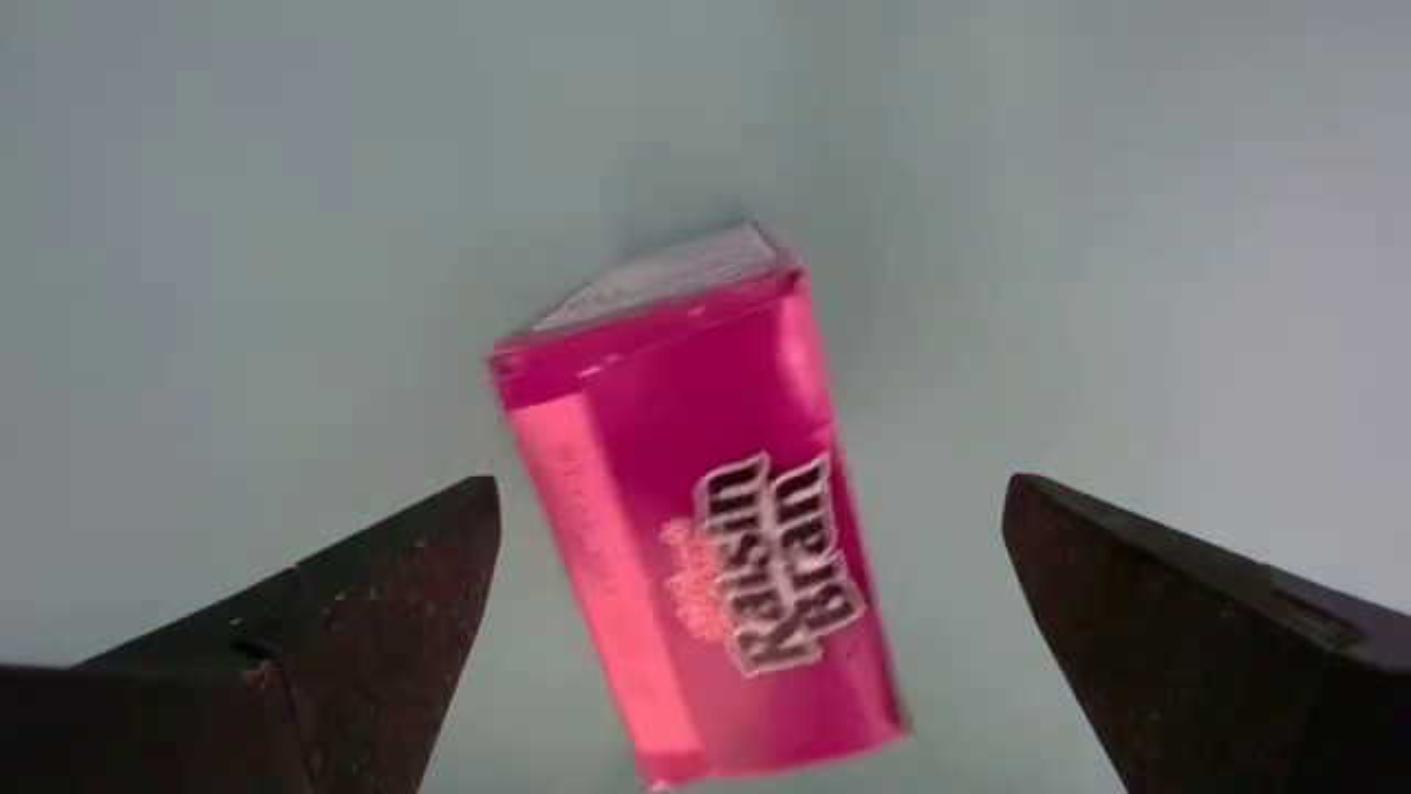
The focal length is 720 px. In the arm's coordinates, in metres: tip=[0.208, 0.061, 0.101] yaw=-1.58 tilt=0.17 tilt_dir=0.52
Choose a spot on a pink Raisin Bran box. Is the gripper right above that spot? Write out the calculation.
Pink Raisin Bran box: pixel (706, 596)
Going straight down, the gripper lands at: (774, 521)
Offset right in the picture ≈ -0.009 m
Offset up in the picture ≈ -0.008 m
Picture right, in the arm's axes = (cos(yaw), sin(yaw)) = (cos(-1.58), sin(-1.58)) = (-0.009, -1.000)
Picture up, in the arm's axes = (-sin(yaw), cos(yaw)) = (1.000, -0.009)
Move = offset right * picture right + offset up * picture up = -0.009 * (-0.009, -1.000) + (-0.008) * (1.000, -0.009) = (-0.008, 0.009) m
Goal = tip + move = (0.208, 0.061) + (-0.008, 0.009) = (0.200, 0.070) m
Length of the move = sqrt((-0.008)^2 + 0.009^2) = 0.012 m
Lined up (within 0.02 m)? 0.012 < 0.02, so yes
